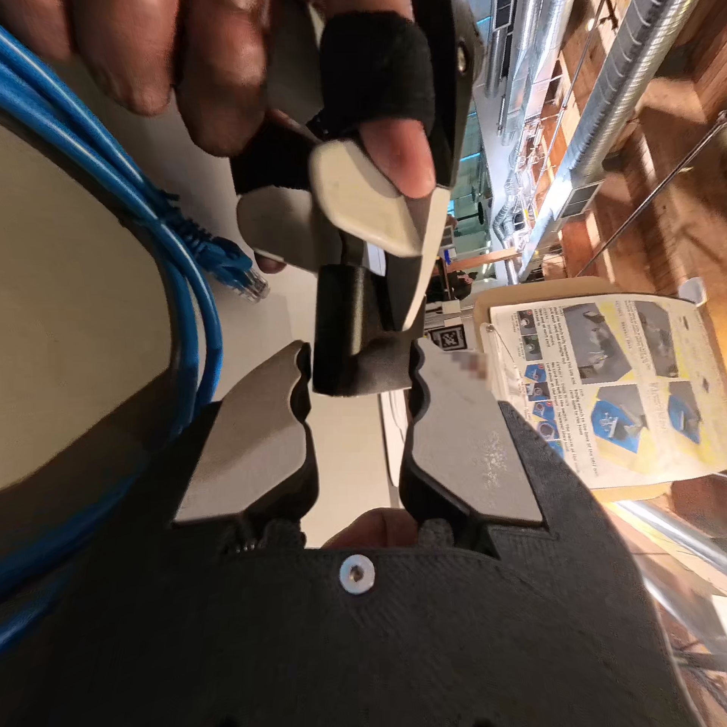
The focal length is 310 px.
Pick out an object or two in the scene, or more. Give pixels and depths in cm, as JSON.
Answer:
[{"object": "printed instruction sheet", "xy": [613, 389], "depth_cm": 45.1}]

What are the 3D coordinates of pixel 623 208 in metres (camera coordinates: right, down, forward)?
(3.355, -2.006, 3.937)

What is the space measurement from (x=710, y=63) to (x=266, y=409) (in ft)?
15.448

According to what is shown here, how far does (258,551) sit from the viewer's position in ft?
0.173

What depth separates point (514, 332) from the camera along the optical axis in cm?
48.2

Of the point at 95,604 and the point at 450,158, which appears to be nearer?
the point at 95,604

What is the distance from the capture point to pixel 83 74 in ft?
0.328

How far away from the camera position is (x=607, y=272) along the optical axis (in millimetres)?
4062

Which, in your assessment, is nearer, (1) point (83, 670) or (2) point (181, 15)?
(1) point (83, 670)

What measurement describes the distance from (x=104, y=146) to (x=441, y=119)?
107 millimetres

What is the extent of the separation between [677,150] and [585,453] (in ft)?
13.133

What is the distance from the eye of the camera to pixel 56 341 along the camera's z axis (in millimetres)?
82

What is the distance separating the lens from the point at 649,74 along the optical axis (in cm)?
242.0

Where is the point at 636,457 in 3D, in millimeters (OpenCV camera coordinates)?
(385, 132, 429)

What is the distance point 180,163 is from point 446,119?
0.370 ft

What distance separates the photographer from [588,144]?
3.128 metres

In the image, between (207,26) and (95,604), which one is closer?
(95,604)

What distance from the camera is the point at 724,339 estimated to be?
98.14 inches
